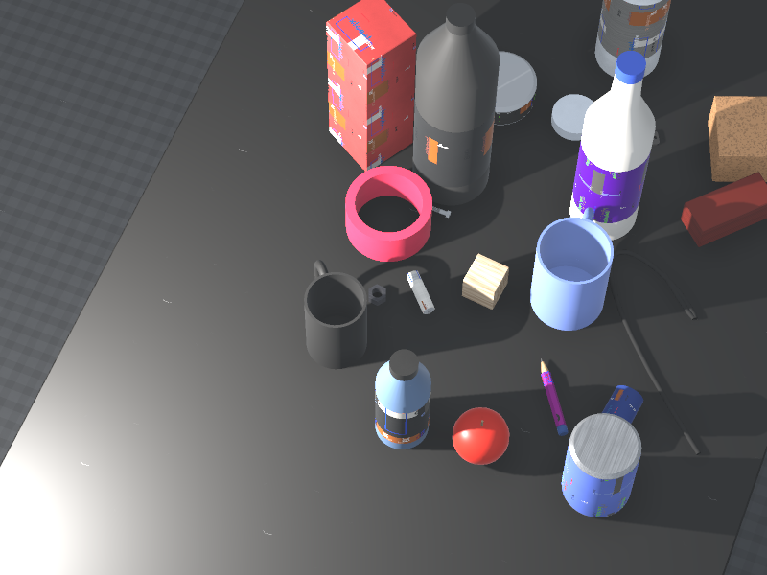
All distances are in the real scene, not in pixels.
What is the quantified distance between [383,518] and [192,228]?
41.4cm

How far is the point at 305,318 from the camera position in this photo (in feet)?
7.671

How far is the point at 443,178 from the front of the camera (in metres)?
2.435

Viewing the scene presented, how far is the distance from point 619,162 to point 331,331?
0.355 metres

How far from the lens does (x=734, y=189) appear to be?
8.047 feet

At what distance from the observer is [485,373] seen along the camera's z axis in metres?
2.385

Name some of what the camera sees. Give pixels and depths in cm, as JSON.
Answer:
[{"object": "box", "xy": [371, 81], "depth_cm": 234.5}, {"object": "battery", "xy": [420, 292], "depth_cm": 241.6}]

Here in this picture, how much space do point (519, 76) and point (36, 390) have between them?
3.160ft

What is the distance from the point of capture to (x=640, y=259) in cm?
244.8

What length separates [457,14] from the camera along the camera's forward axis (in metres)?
2.232

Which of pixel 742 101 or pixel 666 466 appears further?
pixel 742 101

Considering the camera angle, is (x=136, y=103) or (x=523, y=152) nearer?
(x=523, y=152)

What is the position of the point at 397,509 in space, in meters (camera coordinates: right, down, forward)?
(0.015, 0.235, 2.308)

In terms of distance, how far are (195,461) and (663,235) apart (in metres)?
0.590

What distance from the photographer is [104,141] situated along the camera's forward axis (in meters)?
3.316

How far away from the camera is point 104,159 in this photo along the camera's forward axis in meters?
3.300

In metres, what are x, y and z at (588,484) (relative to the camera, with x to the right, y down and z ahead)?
(0.210, 0.202, 2.233)
